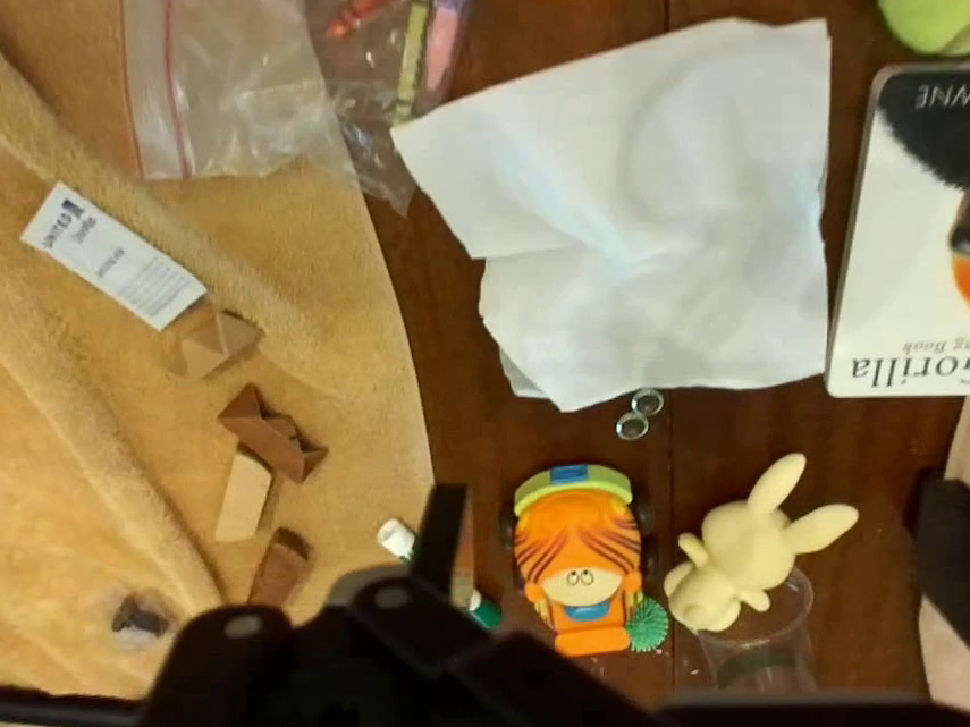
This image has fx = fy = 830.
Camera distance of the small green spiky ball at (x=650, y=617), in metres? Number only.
0.570
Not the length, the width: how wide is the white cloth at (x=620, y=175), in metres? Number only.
0.178
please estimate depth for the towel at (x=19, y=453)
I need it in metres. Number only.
0.495
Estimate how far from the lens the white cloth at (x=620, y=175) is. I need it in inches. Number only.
15.8
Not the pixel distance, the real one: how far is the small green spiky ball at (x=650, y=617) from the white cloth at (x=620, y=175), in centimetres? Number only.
31.1
